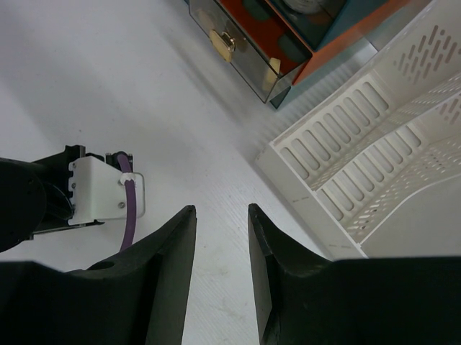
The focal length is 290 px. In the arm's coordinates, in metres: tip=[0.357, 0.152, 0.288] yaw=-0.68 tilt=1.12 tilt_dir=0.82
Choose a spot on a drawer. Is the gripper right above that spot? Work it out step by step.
Drawer: pixel (239, 34)
Spot straight below the gripper: (203, 233)
Error right in the picture ≈ 0.030 m
Error up in the picture ≈ 0.206 m
Picture right, in the arm's axes = (cos(yaw), sin(yaw)) = (cos(-0.68), sin(-0.68)) = (0.778, -0.629)
Picture up, in the arm's axes = (-sin(yaw), cos(yaw)) = (0.629, 0.778)
Move = error right × picture right + error up × picture up = 0.030 × (0.778, -0.629) + 0.206 × (0.629, 0.778) = (0.153, 0.141) m
Target = tip + move = (0.357, 0.152) + (0.153, 0.141) = (0.510, 0.293) m
Length of the move = √(0.153² + 0.141²) = 0.208 m
Lined up (within 0.02 m)? 0.208 ≥ 0.02, so no
